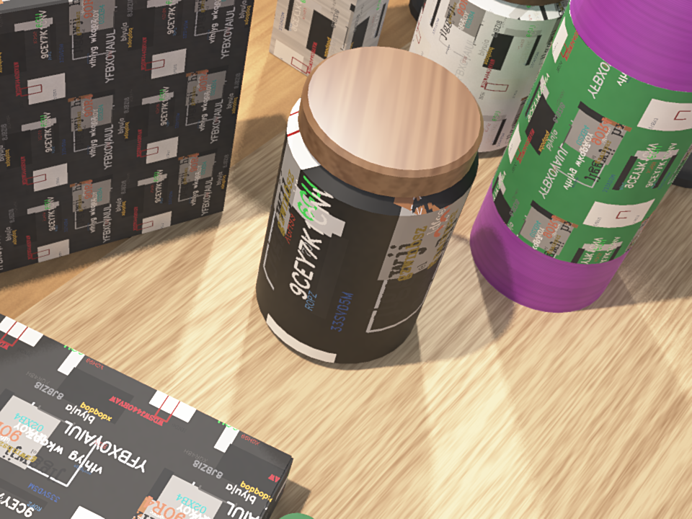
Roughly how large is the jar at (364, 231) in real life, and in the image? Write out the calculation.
Actual size ≈ 14.2 cm
Edges: (339, 362), (401, 50)
Apparent size = √((401 − 339)² + (362 − 50)²) = 318 px
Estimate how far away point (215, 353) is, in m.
0.48
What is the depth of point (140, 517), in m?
0.39
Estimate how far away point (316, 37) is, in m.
0.58
